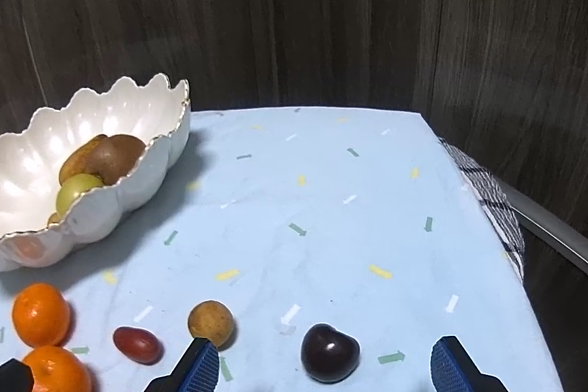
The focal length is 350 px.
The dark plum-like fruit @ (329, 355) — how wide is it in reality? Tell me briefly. About 1.1 inches across.
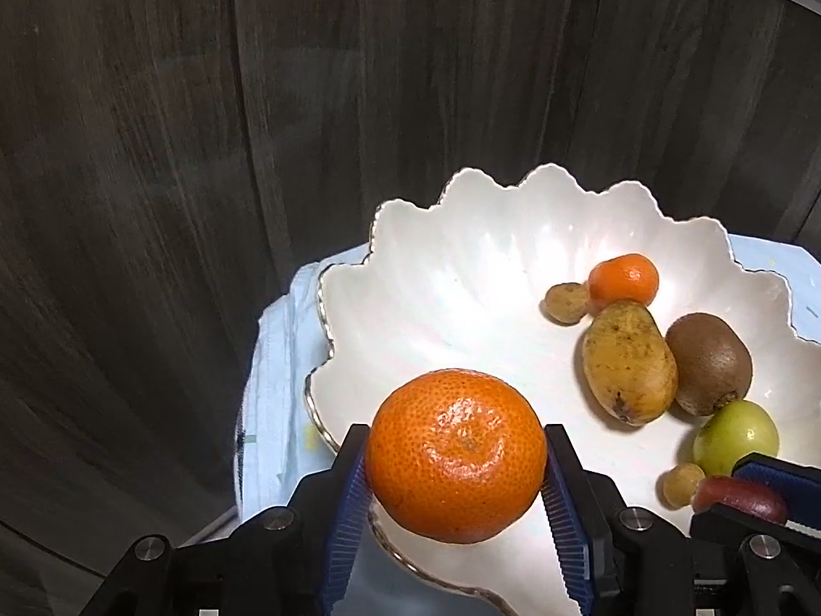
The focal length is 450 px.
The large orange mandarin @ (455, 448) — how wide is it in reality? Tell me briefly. About 1.7 inches across.
